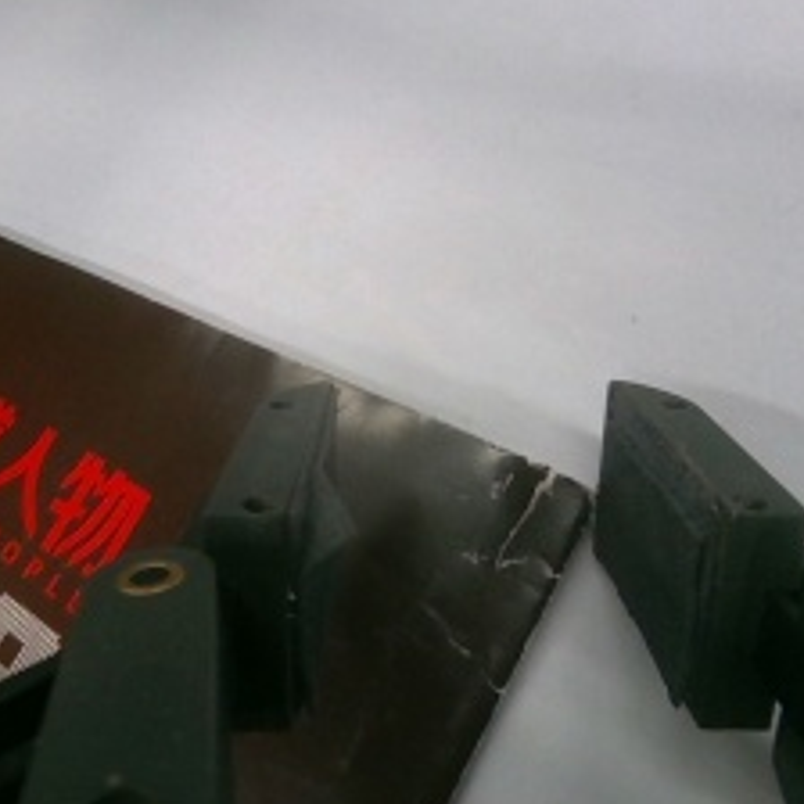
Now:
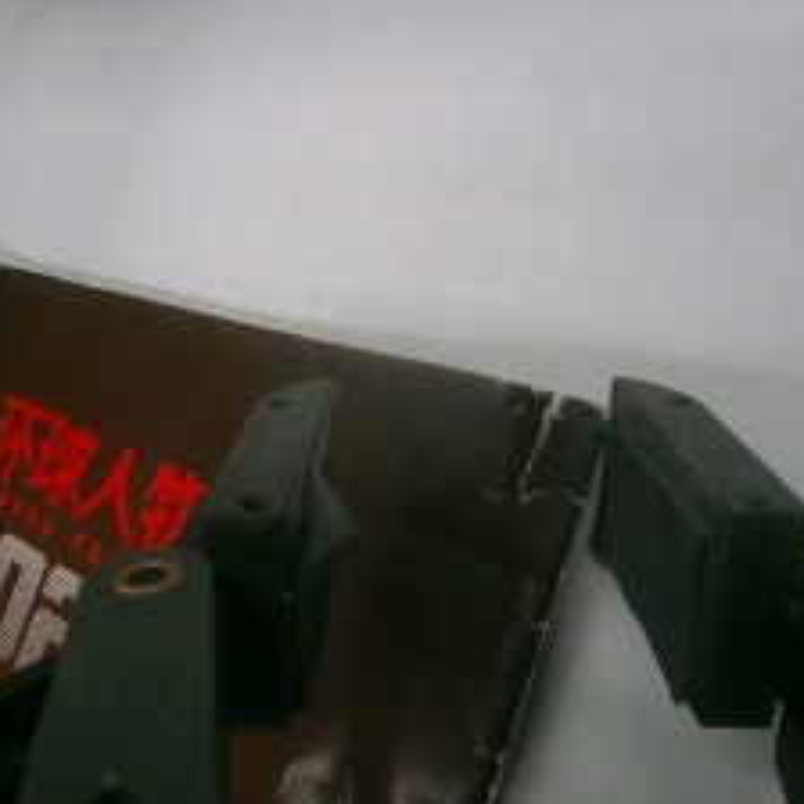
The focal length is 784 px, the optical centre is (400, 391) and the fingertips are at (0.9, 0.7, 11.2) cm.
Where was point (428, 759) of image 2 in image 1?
out of view
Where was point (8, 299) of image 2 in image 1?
out of view
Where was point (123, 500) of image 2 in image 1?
[33, 485]
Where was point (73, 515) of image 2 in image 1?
out of view
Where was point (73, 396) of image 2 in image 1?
out of view
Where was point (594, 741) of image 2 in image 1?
out of view
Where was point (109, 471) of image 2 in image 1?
[22, 451]
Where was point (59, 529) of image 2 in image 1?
out of view
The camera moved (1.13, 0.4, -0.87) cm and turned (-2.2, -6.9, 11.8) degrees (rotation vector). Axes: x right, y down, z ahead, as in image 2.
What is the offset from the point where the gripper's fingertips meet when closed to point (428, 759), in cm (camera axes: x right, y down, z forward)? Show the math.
Same point in image 1: out of view, so can't triangulate
Depth by eye ≈ 9.2 cm
Right of the camera = (x - centre x) · depth / focal length = (428 - 400) · 9.2 / 784 = 0.3 cm
Down from the camera = (y - centre y) · depth / focal length = (759 - 391) · 9.2 / 784 = 4.3 cm
From the fingertips = (right, down, depth) - fingertips = (0.3, 4.3, 9.2) - (0.9, 0.7, 11.2) = (-0.6, 3.6, -2.0) cm
Between the fingers? no
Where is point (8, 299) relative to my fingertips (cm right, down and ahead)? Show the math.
Same point in image 1: out of view, so can't triangulate
Depth by eye ≈ 19.1 cm
Right of the camera = (x - centre x) · depth / focal length = (8 - 400) · 19.1 / 784 = -9.6 cm
Down from the camera = (y - centre y) · depth / focal length = (299 - 391) · 19.1 / 784 = -2.2 cm
From the fingertips = (right, down, depth) - fingertips = (-9.6, -2.2, 19.1) - (0.9, 0.7, 11.2) = (-10.5, -2.9, 7.9) cm
Between the fingers? no
